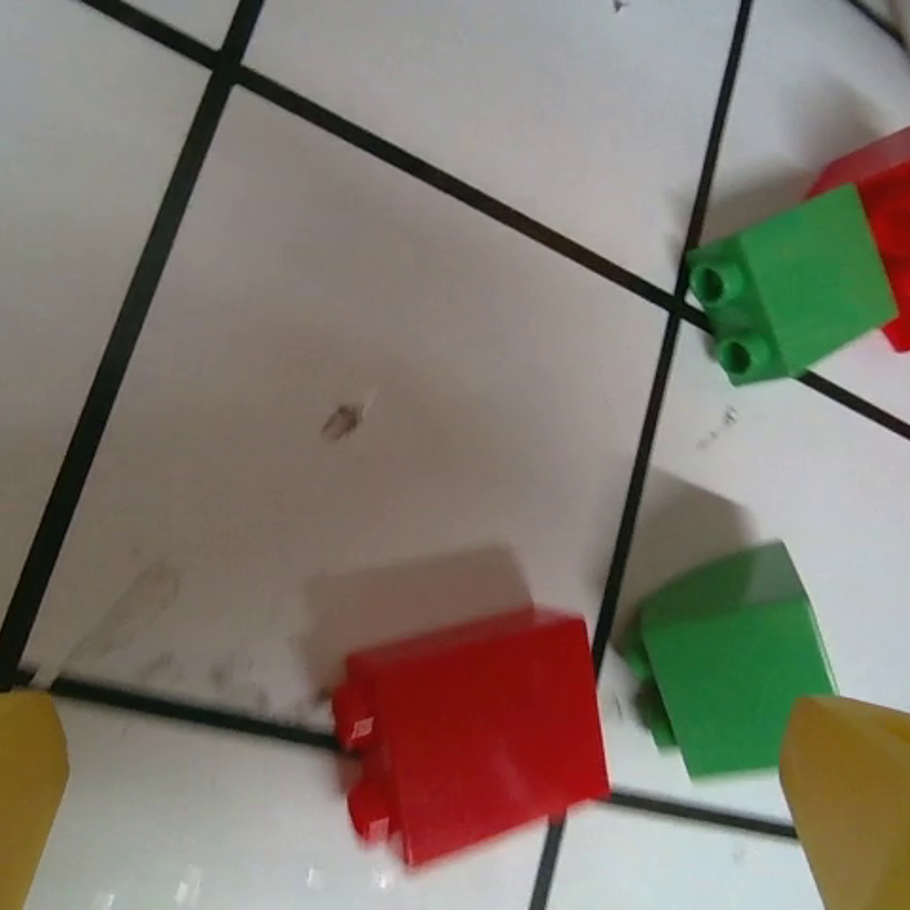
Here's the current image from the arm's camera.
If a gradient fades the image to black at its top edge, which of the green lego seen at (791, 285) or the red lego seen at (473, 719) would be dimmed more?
the green lego
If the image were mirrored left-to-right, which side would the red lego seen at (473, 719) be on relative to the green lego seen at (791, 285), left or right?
right
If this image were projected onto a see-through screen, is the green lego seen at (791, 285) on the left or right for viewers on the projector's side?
right
